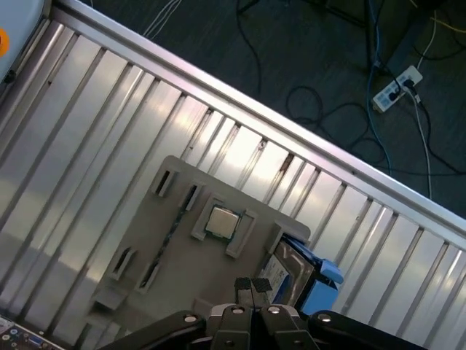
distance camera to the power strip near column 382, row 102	122.8 centimeters.
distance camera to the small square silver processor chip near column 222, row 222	34.9 centimeters.
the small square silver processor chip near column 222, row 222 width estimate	3.3 centimeters.
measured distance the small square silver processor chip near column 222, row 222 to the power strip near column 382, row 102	116.2 centimeters.
